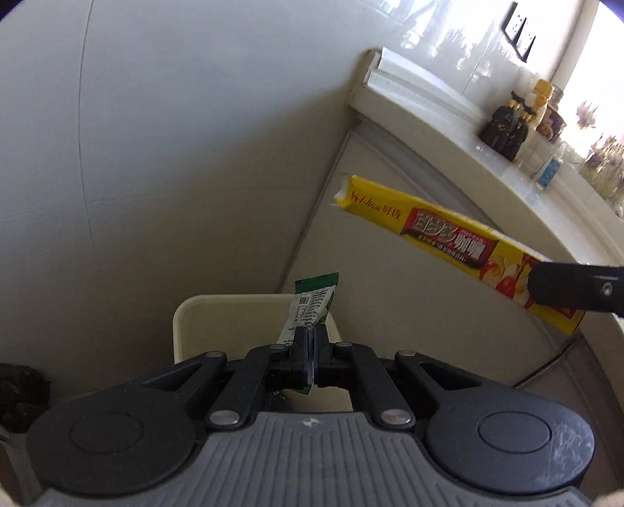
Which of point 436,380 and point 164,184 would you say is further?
point 164,184

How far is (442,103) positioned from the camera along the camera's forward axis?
1.307 feet

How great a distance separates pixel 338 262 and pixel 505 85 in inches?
22.15

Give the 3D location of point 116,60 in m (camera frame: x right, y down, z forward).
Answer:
(-0.170, -0.170, 0.157)

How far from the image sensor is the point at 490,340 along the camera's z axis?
23.9 centimetres

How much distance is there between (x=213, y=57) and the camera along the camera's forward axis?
20.8cm

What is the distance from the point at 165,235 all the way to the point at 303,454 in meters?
0.340

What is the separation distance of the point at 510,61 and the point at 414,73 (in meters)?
0.332

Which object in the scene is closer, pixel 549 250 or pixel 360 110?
pixel 549 250

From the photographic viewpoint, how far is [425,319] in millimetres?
304

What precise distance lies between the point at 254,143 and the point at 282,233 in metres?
0.167

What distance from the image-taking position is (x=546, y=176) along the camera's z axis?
0.506 metres

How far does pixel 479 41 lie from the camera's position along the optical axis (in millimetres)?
327

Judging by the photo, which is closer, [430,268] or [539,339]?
[539,339]

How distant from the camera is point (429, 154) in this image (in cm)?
24.8

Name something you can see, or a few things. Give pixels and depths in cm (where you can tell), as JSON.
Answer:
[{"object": "bin", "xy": [218, 328], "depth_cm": 34.4}, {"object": "green wrapper", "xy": [312, 308]}]

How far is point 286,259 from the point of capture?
50.0 cm

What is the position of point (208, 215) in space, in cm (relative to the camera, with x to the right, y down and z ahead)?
(-13.3, -5.4, 34.4)
